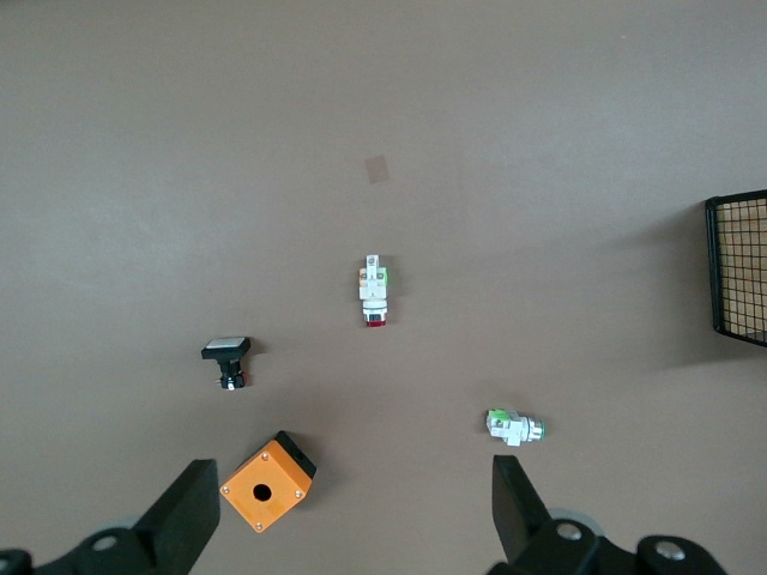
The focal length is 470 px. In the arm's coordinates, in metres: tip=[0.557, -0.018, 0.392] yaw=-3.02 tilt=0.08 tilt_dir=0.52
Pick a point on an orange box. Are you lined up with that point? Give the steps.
Orange box: pixel (270, 484)
Spot straight below the gripper: (403, 304)
Error right in the picture ~ -0.152 m
Error up in the picture ~ -0.196 m
Picture right, in the arm's axes = (cos(yaw), sin(yaw)) = (cos(-3.02), sin(-3.02)) = (-0.993, -0.121)
Picture up, in the arm's axes = (-sin(yaw), cos(yaw)) = (0.121, -0.993)
Move = error right * picture right + error up * picture up = -0.152 * (-0.993, -0.121) + (-0.196) * (0.121, -0.993) = (0.127, 0.213) m
New position = tip + move = (0.557, -0.018) + (0.127, 0.213) = (0.684, 0.195) m
Distance to move = sqrt(0.127**2 + 0.213**2) = 0.248 m
Lined up (within 0.02 m)? 0.248 >= 0.02, so no
